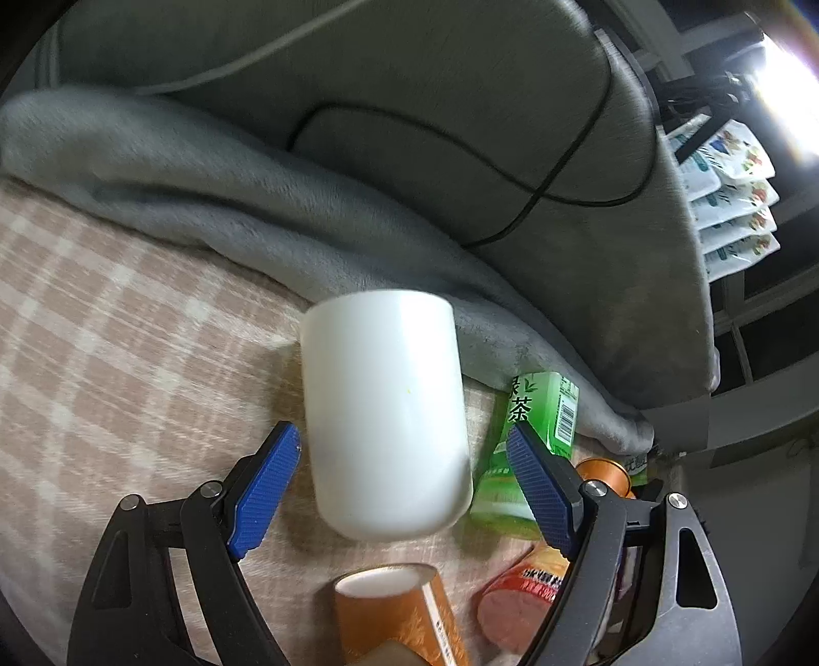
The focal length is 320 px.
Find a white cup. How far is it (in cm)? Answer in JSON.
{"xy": [384, 410], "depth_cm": 10.4}
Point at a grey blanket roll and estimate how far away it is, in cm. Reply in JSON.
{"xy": [256, 205], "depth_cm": 12.5}
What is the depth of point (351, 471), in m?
0.101
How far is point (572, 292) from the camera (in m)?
0.203
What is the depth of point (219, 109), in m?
0.108
